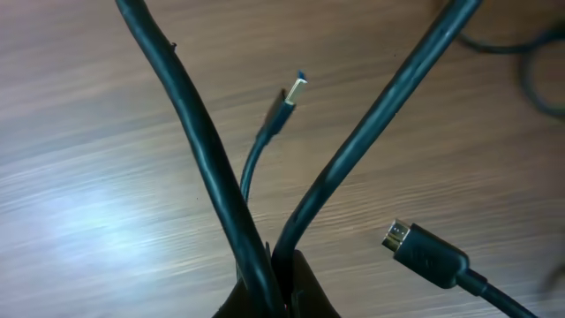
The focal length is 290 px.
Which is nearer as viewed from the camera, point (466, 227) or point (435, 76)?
point (466, 227)

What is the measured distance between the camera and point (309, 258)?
0.257m

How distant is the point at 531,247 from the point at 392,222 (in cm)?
11.5

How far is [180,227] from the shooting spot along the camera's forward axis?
0.900 ft

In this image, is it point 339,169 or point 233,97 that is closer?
point 339,169

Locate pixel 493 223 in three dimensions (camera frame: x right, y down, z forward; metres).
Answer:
(0.186, 0.057, 0.248)

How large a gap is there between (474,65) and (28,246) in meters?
0.477

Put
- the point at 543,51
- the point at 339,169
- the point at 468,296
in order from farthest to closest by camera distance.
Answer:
the point at 543,51 → the point at 468,296 → the point at 339,169

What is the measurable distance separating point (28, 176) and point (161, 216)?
157mm

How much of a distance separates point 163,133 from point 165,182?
0.051 meters

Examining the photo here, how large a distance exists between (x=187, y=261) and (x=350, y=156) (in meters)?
0.237

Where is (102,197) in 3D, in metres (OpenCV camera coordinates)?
(-0.179, 0.040, 0.288)

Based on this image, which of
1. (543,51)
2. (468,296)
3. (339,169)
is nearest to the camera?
(339,169)

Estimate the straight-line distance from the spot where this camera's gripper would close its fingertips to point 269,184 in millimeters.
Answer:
180

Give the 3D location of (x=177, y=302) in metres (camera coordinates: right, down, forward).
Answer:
(-0.094, 0.132, 0.261)

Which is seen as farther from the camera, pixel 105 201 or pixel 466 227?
pixel 105 201

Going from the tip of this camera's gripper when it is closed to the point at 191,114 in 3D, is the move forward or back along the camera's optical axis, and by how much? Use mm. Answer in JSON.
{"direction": "back", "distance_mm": 32}

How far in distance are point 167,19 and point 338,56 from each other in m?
0.196

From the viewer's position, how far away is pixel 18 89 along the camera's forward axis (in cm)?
32.3

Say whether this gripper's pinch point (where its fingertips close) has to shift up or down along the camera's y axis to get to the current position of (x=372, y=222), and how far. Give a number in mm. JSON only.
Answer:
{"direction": "down", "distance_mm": 23}

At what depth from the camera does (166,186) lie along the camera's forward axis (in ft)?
0.929

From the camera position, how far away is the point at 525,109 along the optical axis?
26.3 centimetres

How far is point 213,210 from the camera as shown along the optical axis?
27.4 cm

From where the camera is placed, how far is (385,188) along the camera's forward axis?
0.861 feet

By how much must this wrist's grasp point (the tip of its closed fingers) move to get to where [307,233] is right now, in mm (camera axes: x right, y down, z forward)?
(26, 34, 166)

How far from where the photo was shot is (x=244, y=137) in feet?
0.936

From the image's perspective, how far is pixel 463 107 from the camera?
0.270 meters
